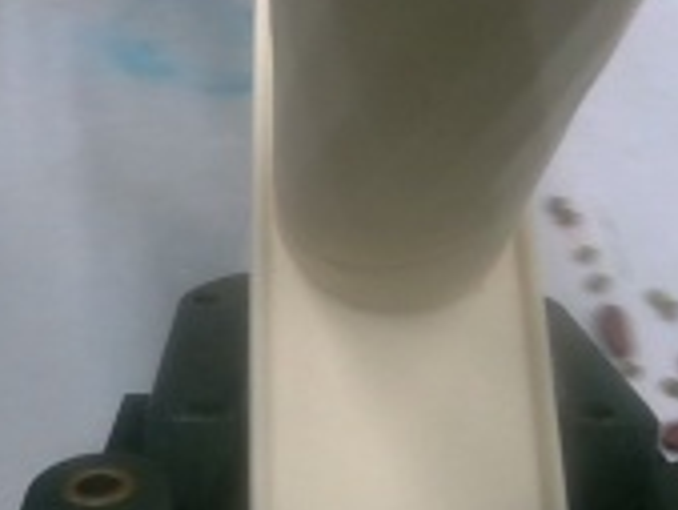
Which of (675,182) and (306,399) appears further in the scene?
(675,182)

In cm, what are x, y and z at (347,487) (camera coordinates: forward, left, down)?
(7.6, -0.1, 2.1)

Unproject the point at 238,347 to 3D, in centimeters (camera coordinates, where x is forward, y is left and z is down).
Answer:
(9.1, 1.1, 1.0)

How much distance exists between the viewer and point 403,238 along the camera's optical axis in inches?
3.37

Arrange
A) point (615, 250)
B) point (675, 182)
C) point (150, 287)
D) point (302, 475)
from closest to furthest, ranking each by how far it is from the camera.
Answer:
point (302, 475)
point (150, 287)
point (615, 250)
point (675, 182)

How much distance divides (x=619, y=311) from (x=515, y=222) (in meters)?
0.151

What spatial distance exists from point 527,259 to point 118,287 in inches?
5.29

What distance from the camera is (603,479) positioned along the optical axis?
80mm

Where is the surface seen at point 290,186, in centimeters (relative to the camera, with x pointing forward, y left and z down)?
(8.8, 0.5, -0.7)

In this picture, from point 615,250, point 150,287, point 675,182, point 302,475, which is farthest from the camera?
point 675,182

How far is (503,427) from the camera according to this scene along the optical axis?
0.264 ft

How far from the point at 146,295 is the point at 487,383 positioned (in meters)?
0.137

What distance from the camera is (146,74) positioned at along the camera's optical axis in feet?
0.815

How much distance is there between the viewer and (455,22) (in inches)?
2.56

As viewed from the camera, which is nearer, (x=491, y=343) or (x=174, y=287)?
(x=491, y=343)

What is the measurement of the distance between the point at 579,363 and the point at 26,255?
0.153 meters

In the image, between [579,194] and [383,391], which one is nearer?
[383,391]

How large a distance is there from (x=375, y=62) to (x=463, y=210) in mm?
19

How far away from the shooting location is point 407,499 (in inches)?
2.99

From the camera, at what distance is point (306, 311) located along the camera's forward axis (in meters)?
0.088

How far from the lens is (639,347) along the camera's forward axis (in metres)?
0.225

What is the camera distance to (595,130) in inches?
10.64
